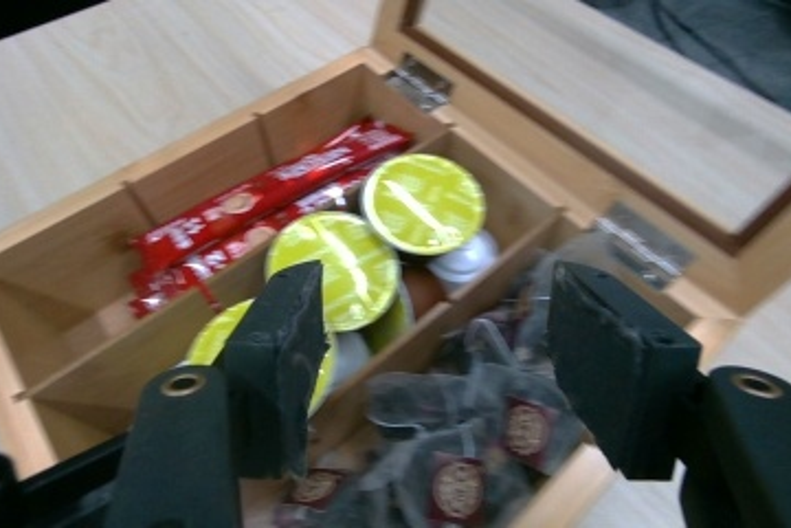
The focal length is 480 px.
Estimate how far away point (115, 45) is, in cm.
39.2
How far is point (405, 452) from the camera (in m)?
0.16
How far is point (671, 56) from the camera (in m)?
0.39
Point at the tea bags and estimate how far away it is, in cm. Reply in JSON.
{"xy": [469, 441], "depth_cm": 16.2}
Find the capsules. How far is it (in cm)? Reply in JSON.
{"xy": [425, 203], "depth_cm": 20.9}
